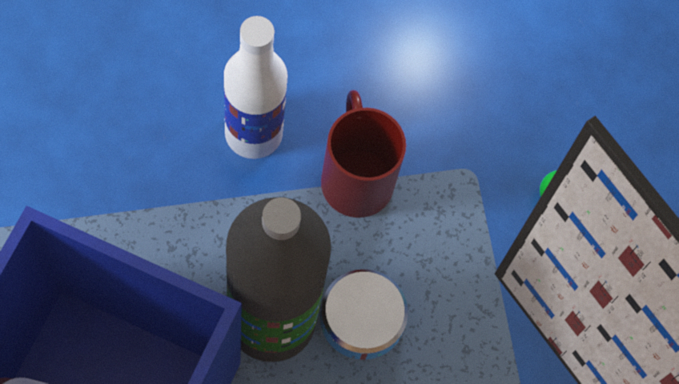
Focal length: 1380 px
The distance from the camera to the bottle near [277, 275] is 1.1 m.
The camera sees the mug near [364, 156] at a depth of 1.4 m.
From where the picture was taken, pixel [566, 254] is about 1.1 m away.
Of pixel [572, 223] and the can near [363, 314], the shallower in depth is pixel [572, 223].
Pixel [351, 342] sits 1.3 m from the camera.
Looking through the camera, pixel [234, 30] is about 1.5 m away.
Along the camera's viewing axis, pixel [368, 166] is 1.4 m out.
